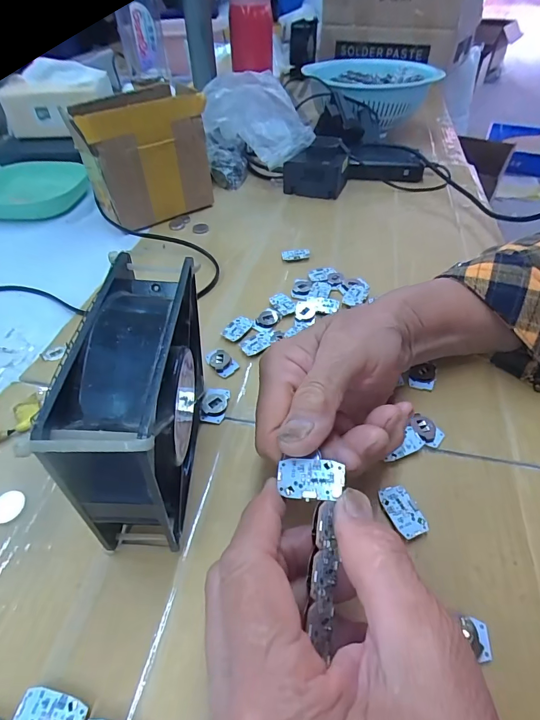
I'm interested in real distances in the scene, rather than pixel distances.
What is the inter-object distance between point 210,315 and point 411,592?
0.908 feet

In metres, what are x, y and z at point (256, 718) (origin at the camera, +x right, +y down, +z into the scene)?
(-0.003, 0.090, 0.096)

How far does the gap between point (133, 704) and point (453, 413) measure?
0.246 metres

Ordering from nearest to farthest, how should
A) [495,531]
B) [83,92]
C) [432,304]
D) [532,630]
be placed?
[532,630], [495,531], [432,304], [83,92]

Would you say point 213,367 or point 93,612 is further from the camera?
point 213,367

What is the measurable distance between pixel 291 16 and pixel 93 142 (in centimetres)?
144.6

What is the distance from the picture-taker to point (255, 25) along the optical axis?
57.5 centimetres

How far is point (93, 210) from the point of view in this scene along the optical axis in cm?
49.0

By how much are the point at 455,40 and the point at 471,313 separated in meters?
1.053

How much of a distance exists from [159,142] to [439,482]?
0.421 meters

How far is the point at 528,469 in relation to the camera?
0.244 meters

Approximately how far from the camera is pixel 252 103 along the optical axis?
0.504 metres

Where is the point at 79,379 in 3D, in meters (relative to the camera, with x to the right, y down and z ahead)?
(-0.075, 0.008, 0.150)

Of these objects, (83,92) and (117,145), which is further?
(83,92)

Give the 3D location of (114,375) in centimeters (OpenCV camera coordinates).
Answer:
(-6.3, 0.6, 15.4)

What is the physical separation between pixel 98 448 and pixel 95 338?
0.173 ft

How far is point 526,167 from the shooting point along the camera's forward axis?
215.6cm

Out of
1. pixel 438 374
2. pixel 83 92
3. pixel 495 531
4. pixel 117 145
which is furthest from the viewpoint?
pixel 83 92

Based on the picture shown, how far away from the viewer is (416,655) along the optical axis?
0.110 metres

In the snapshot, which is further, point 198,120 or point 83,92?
point 83,92

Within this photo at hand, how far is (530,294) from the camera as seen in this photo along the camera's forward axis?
25.6 cm

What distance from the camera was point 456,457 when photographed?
0.249 meters

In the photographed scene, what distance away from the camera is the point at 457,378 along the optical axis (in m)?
0.292
